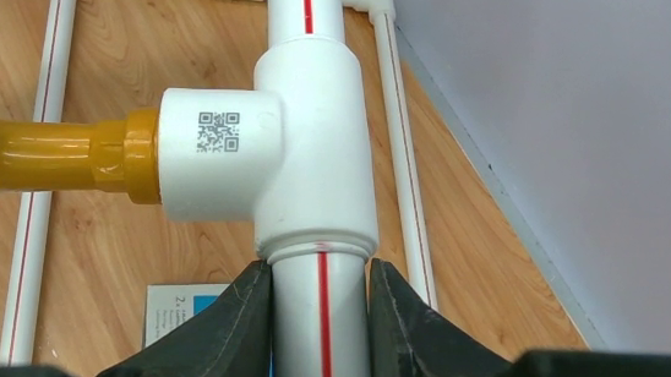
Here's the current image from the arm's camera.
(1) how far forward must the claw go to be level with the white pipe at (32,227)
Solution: 211mm
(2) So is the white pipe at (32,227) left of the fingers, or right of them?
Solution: left
